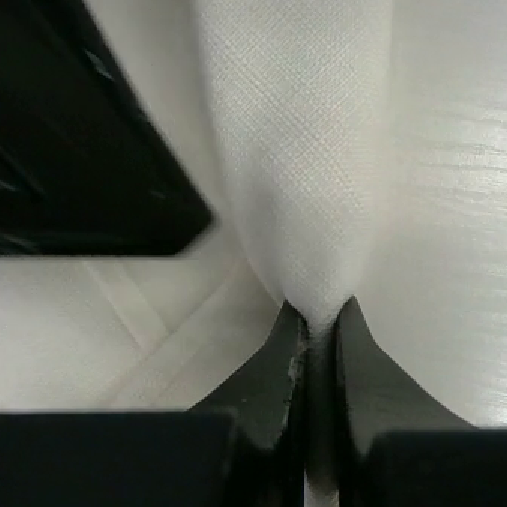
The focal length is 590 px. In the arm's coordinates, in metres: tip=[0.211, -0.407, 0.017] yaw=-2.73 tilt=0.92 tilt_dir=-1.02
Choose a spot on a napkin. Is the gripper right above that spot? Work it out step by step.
Napkin: pixel (291, 99)
Going straight down, the gripper lands at: (326, 307)
Gap right in the picture ≈ -0.004 m
Gap up in the picture ≈ 0.051 m
Picture right, in the arm's axes = (cos(yaw), sin(yaw)) = (cos(-2.73), sin(-2.73)) = (-0.916, -0.400)
Picture up, in the arm's axes = (-sin(yaw), cos(yaw)) = (0.400, -0.916)
Move = gap right * picture right + gap up * picture up = -0.004 * (-0.916, -0.400) + 0.051 * (0.400, -0.916) = (0.024, -0.045) m
New position = tip + move = (0.211, -0.407) + (0.024, -0.045) = (0.235, -0.452) m
Distance to move = sqrt(0.024^2 + (-0.045)^2) = 0.051 m
Lined up (within 0.02 m)? 0.051 >= 0.02, so no
